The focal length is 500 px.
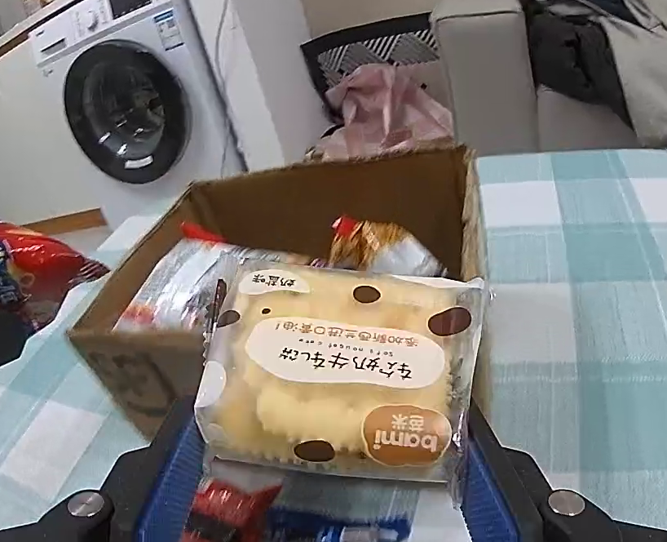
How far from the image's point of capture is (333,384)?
4.21 inches

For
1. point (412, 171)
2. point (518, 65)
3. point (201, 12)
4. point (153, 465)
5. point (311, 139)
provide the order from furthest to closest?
point (311, 139) > point (201, 12) > point (518, 65) > point (412, 171) > point (153, 465)

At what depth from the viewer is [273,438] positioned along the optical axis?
105 mm

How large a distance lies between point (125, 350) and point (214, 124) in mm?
1430

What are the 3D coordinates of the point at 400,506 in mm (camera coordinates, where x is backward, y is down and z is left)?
(-228, 117, -34)

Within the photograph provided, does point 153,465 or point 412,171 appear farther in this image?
point 412,171

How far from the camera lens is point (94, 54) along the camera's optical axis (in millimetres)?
1373

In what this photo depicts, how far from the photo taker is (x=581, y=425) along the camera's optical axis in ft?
0.77

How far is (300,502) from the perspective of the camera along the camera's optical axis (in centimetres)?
24.3

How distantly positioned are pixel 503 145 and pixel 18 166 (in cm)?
197.7

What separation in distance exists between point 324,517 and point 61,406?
0.26 meters

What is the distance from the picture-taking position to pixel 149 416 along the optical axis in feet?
0.87

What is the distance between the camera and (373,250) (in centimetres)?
24.6

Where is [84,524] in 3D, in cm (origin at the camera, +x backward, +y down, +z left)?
(-6.7, 4.2, 4.1)

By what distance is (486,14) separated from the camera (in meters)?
1.01

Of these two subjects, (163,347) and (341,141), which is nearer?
(163,347)

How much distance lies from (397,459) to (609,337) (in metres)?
0.24

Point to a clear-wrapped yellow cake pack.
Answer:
(342, 381)
